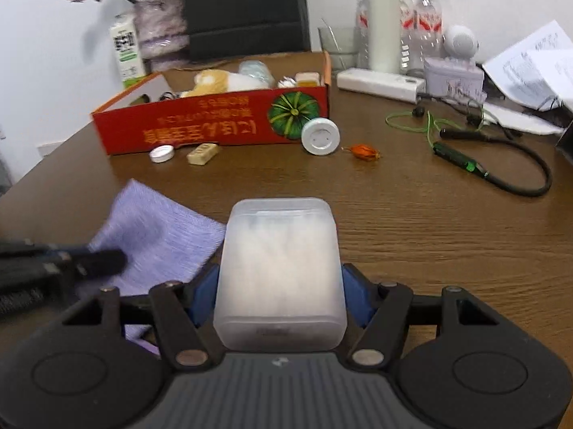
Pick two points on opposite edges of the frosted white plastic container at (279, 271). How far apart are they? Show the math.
Physical span ≈ 4.8 cm
Edges: (219, 274), (341, 274)
Span in pixels = 341 − 219 = 122 px
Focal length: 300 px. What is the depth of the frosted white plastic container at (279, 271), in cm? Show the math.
Depth = focal length × physical span / span in pixels = 300 × 4.8 / 122 = 11.8 cm
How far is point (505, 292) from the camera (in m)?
0.158
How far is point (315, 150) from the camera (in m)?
0.319
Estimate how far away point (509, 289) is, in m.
0.159
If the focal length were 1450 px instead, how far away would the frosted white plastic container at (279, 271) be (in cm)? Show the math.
Depth = focal length × physical span / span in pixels = 1450 × 4.8 / 122 = 57.0 cm
